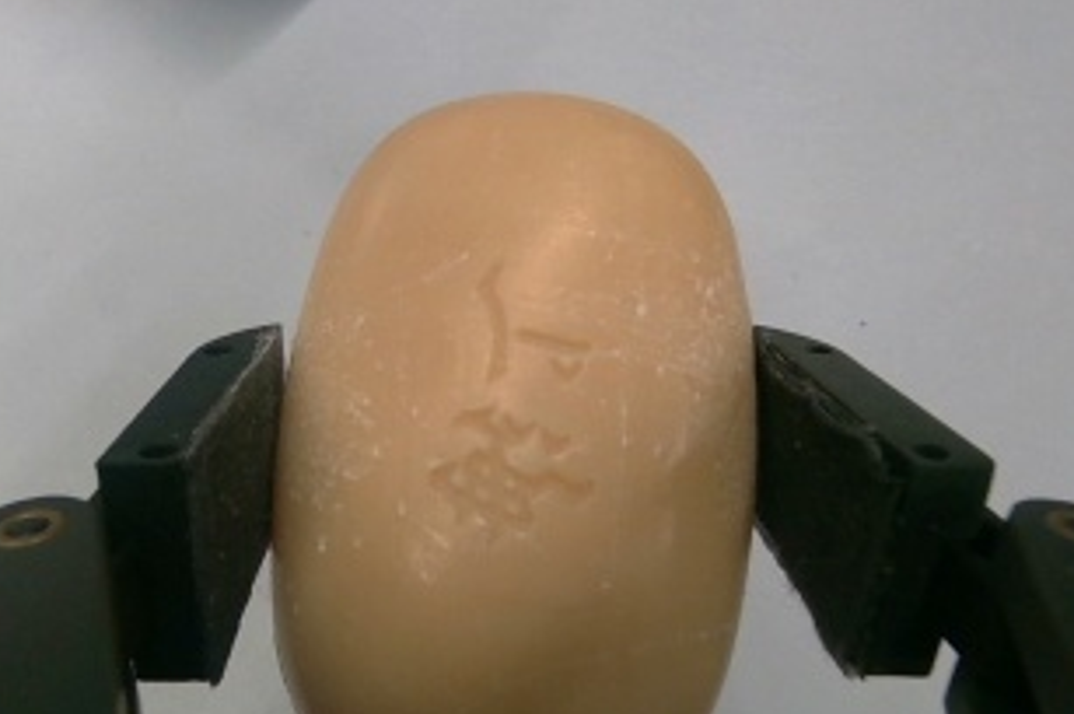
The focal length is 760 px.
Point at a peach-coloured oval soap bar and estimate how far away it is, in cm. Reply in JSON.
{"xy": [516, 463], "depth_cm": 7.9}
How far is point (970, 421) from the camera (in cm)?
18.7
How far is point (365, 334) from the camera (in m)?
0.09
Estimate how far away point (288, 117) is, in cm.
20.9
